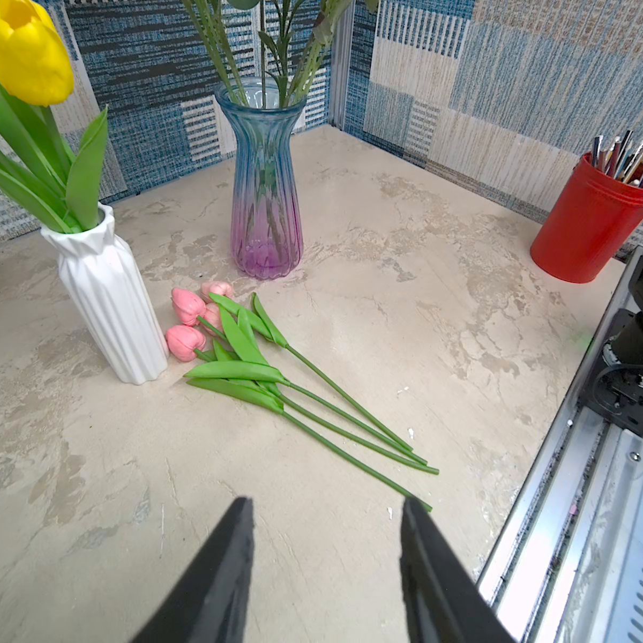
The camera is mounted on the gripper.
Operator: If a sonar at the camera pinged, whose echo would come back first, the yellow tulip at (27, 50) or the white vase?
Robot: the yellow tulip
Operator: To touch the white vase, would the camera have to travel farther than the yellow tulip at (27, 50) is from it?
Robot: yes
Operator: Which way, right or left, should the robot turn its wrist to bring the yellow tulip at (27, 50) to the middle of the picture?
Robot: left
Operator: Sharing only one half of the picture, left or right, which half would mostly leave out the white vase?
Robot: right
